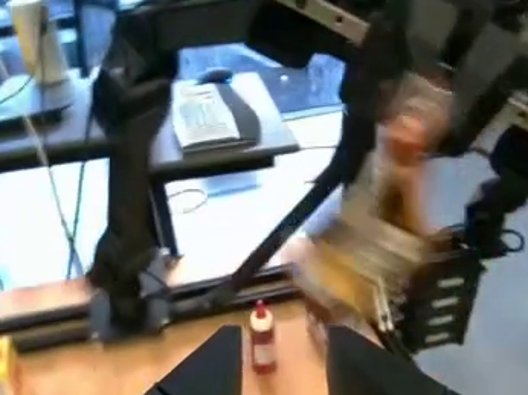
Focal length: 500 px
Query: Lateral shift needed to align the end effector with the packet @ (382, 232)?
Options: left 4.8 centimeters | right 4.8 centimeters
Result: right 4.8 centimeters
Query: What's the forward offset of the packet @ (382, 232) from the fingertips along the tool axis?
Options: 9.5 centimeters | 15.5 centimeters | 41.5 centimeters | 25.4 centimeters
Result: 9.5 centimeters
